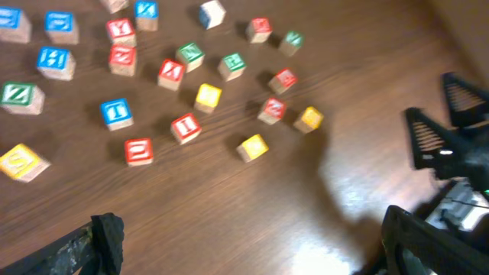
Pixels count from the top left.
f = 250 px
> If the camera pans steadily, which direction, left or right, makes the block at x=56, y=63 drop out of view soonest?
Right.
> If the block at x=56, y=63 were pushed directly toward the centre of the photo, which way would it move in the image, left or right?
Right.
